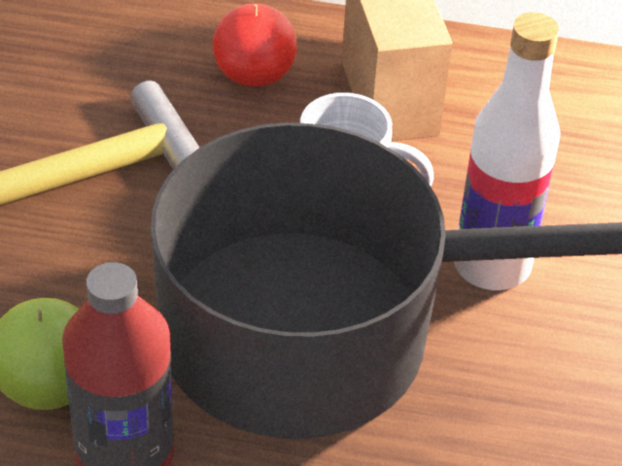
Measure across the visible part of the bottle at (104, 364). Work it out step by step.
Real size ~ 6.5 cm
Edge pixels: (65, 366), (170, 362)
Size in the image = sqrt((170 - 65)**2 + (366 - 362)**2) = 105 px
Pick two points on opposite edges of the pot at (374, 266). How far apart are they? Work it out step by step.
Real size ~ 20.3 cm
Edge pixels: (316, 437), (410, 163)
Size in the image = sqrt((410 - 316)**2 + (437 - 163)**2) = 290 px
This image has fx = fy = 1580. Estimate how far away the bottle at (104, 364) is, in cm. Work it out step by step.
Depth = focal length * real size / size in the image = 1580 * 6.5 / 105 = 97.8 cm
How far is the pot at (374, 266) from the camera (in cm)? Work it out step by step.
Depth = focal length * real size / size in the image = 1580 * 20.3 / 290 = 110.6 cm
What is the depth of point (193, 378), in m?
1.082
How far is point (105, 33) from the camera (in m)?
1.375
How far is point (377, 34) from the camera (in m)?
1.234
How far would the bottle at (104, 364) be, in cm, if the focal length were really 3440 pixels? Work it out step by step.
Depth = focal length * real size / size in the image = 3440 * 6.5 / 105 = 213.0 cm
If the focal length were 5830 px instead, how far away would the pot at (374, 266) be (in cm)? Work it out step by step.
Depth = focal length * real size / size in the image = 5830 * 20.3 / 290 = 408.1 cm
